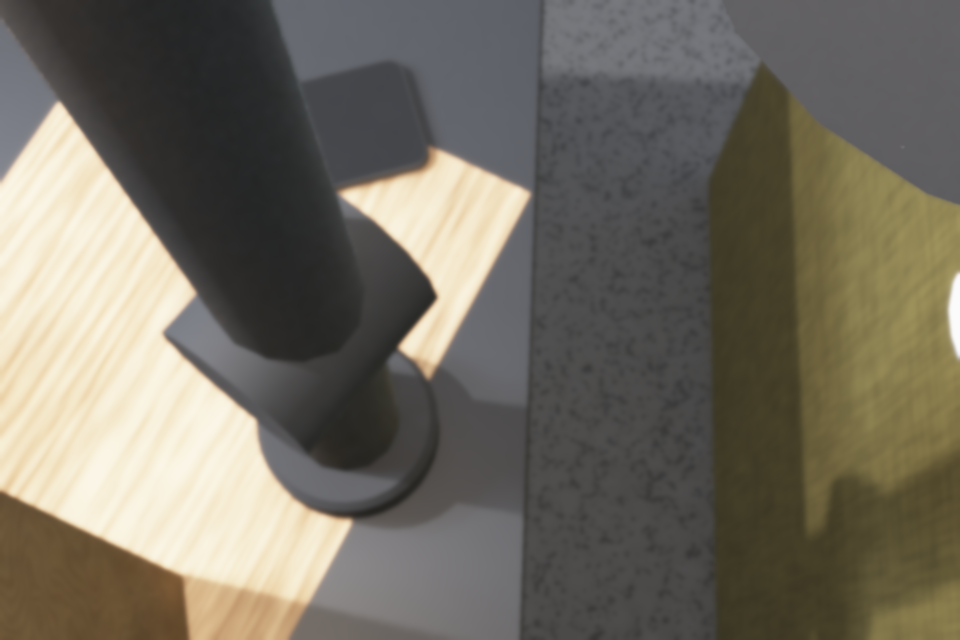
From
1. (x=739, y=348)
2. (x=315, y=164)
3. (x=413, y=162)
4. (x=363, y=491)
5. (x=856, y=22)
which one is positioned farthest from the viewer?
(x=739, y=348)

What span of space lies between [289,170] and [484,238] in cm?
37.5

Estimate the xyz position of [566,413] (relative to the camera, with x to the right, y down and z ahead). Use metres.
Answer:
(0.098, 0.105, 1.343)

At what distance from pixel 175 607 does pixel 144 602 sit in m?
0.06

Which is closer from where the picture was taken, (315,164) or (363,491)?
(315,164)

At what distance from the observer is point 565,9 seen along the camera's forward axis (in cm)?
150.6

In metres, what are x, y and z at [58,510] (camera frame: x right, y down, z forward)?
(-0.223, 0.101, 0.631)

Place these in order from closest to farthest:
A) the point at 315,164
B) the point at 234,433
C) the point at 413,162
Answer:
the point at 315,164, the point at 234,433, the point at 413,162

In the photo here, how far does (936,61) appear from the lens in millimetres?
130

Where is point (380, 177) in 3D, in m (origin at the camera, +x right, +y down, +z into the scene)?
(-0.057, -0.082, 0.685)

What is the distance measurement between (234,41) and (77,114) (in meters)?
0.04

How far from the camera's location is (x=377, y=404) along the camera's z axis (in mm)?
524

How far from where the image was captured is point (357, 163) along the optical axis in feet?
2.25

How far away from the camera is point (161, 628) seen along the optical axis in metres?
0.56

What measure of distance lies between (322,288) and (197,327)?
68 millimetres

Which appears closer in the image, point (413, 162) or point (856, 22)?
point (856, 22)

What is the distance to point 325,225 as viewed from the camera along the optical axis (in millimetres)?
352

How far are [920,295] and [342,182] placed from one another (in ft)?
1.14

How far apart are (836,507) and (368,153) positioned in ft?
1.41

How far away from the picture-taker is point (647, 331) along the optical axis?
1.37 meters

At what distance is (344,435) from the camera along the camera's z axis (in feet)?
1.74

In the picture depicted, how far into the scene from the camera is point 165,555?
2.046 ft
